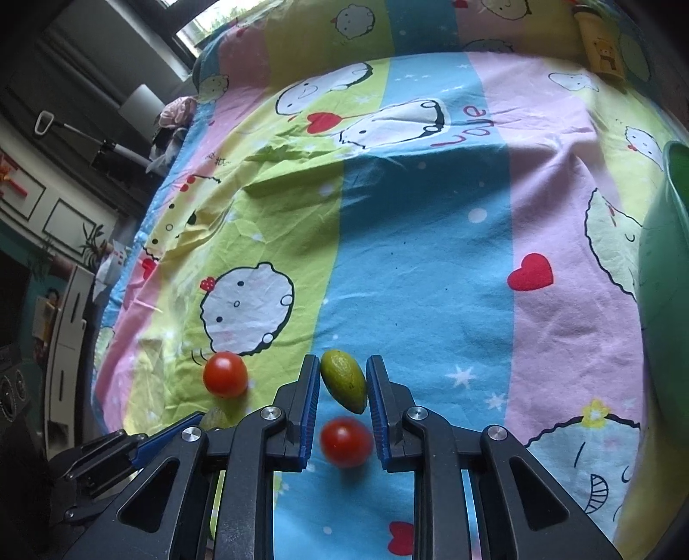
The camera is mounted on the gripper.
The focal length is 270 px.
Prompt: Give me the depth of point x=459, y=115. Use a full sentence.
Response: The camera is separated from point x=459, y=115 by 18.6 centimetres.

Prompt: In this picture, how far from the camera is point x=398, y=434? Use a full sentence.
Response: The distance from the camera to point x=398, y=434 is 7.2 centimetres.

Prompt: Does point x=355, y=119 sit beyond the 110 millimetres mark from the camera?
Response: Yep

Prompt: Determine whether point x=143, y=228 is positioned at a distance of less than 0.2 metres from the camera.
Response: Nope

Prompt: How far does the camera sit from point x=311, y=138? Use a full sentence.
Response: The distance from the camera to point x=311, y=138 is 24.7 centimetres.

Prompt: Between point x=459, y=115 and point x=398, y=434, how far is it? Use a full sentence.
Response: A straight line from point x=398, y=434 to point x=459, y=115 would be 25.3 centimetres long.

